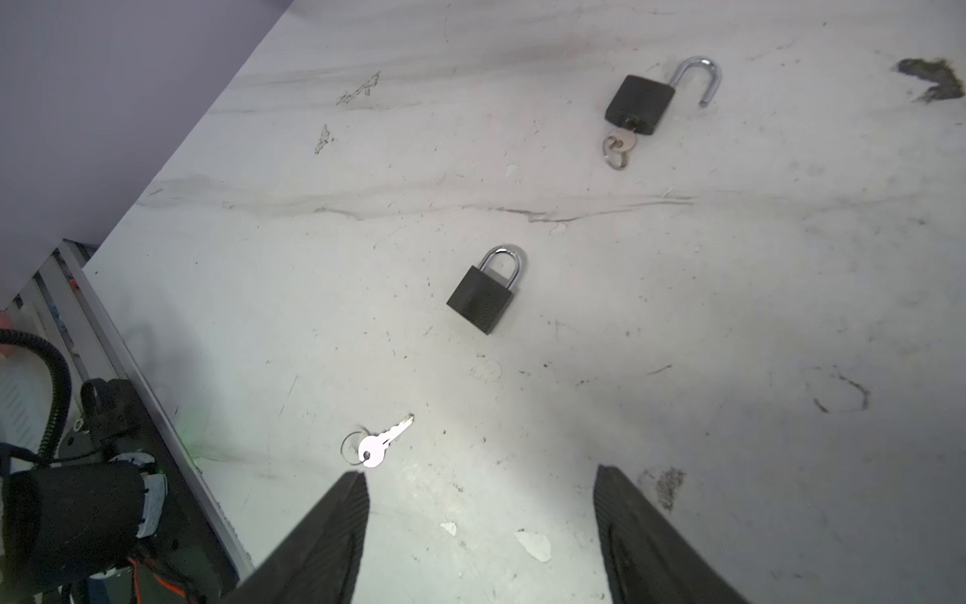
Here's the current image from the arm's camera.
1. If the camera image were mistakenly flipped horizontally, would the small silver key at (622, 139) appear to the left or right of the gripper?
left
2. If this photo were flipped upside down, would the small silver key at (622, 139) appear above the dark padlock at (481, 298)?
no
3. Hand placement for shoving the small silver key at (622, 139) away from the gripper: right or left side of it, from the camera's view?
left
